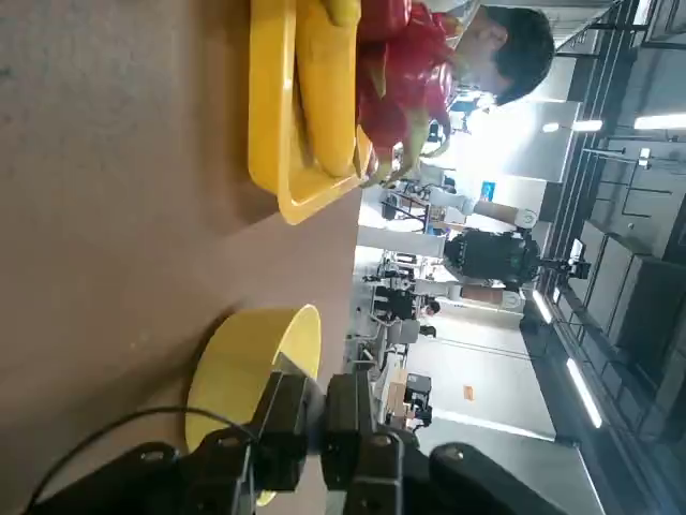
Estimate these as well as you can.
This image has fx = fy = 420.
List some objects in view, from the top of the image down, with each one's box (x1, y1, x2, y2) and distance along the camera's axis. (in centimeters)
1. yellow plastic tray: [248, 0, 371, 224], 22.5 cm
2. yellow banana: [296, 0, 356, 176], 25.6 cm
3. yellow bowl: [185, 305, 320, 452], 21.1 cm
4. cardboard box: [390, 368, 408, 387], 265.3 cm
5. cardboard box: [386, 383, 405, 415], 256.0 cm

